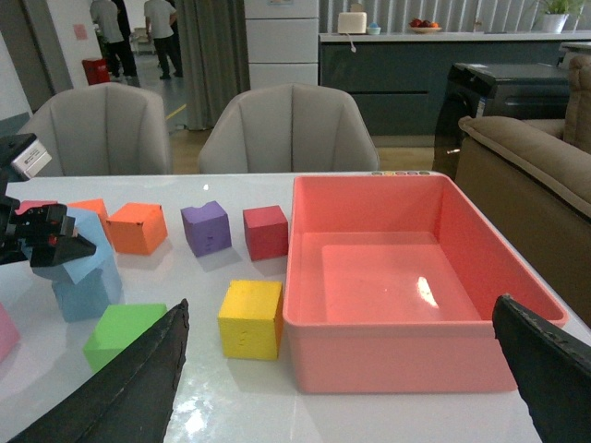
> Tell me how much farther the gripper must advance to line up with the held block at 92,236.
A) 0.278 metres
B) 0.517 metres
A) 0.278 metres
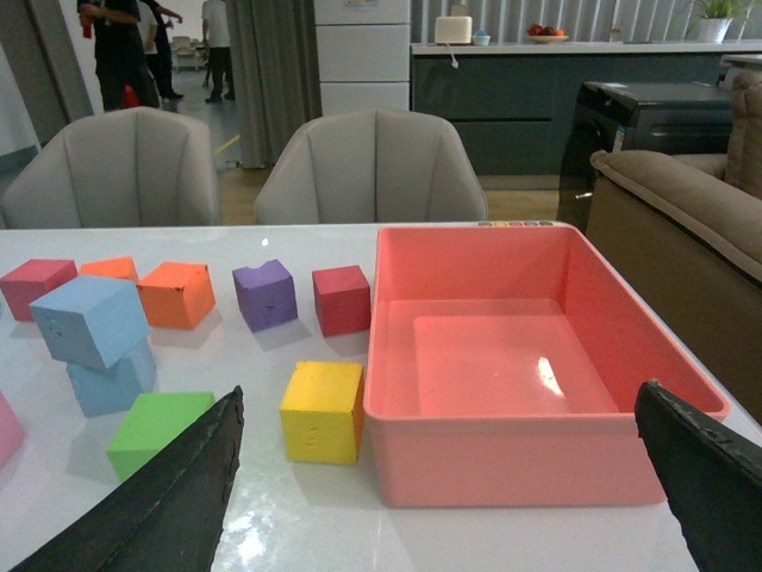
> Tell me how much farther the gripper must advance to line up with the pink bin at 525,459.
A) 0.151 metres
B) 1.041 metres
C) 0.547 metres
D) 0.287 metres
A) 0.151 metres
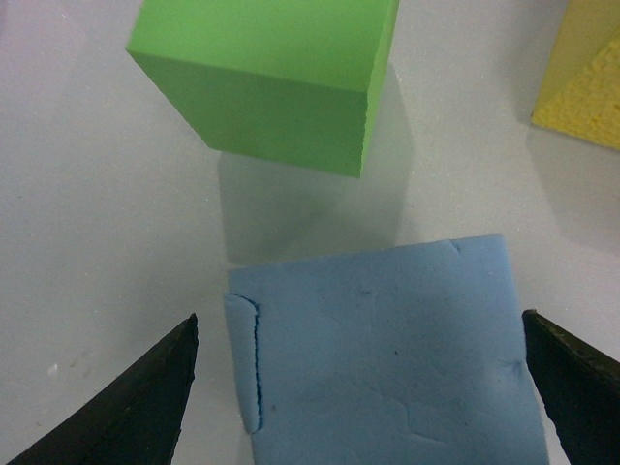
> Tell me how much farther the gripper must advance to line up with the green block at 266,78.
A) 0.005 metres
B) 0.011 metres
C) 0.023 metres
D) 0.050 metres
C) 0.023 metres
